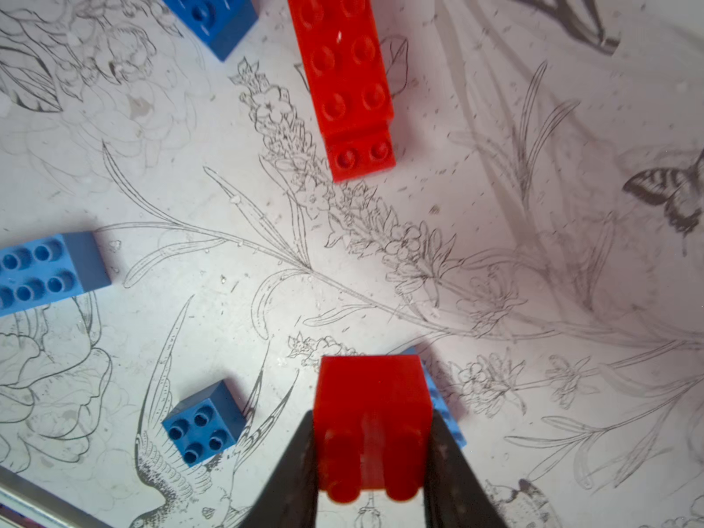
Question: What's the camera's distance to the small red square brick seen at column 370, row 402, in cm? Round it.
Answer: 8 centimeters

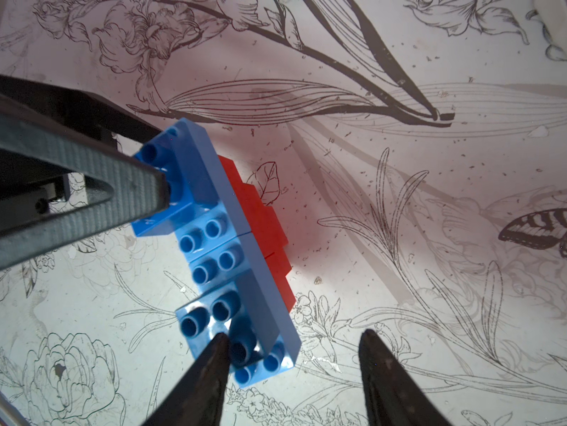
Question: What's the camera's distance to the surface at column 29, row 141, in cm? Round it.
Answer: 7 centimeters

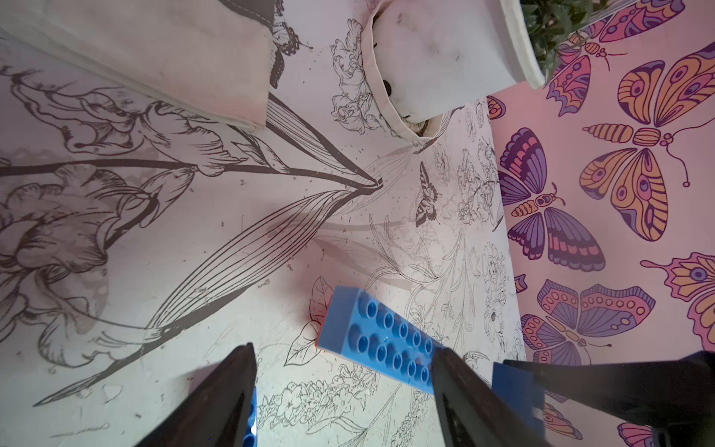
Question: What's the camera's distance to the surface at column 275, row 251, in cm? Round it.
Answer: 19 centimeters

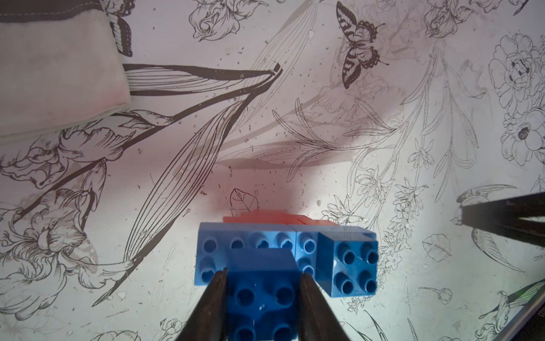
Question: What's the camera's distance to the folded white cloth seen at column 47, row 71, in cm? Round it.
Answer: 16 centimeters

